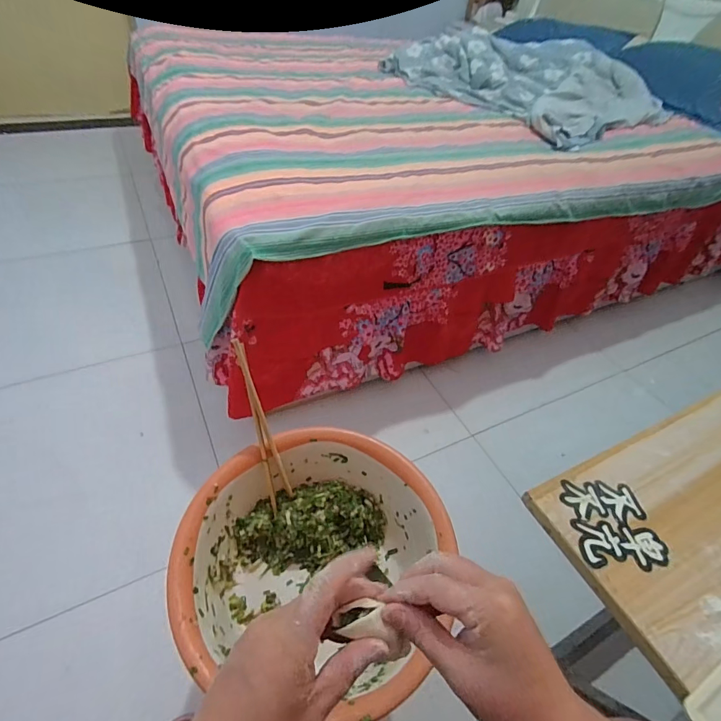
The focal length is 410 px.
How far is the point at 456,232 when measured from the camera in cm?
86.5

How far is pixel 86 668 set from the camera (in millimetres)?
642

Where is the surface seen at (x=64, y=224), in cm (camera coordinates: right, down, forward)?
(-110.5, -50.7, 152.7)

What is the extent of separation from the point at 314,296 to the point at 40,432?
2.314 ft

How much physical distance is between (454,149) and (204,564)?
1.078 meters

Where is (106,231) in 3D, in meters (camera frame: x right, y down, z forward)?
(-0.938, -0.477, 1.512)

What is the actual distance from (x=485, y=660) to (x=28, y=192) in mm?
2212

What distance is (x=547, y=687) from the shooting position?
22.9 centimetres

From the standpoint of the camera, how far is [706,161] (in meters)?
1.200

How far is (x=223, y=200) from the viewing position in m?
0.754

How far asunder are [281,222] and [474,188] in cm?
46.9

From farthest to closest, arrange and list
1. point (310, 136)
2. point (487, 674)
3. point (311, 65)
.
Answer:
point (311, 65)
point (310, 136)
point (487, 674)

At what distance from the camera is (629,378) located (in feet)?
4.228

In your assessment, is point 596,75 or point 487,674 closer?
point 487,674

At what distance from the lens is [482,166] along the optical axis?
984mm

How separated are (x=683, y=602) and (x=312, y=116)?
1214mm

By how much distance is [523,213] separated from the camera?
3.041 feet

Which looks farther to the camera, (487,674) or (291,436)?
(291,436)

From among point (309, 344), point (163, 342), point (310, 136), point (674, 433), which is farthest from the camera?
point (163, 342)

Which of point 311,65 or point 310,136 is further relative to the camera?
point 311,65

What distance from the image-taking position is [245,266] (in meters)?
0.683

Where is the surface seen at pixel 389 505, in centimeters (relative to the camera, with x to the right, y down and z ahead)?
(3.8, 19.0, 53.8)

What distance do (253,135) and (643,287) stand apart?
1.302m
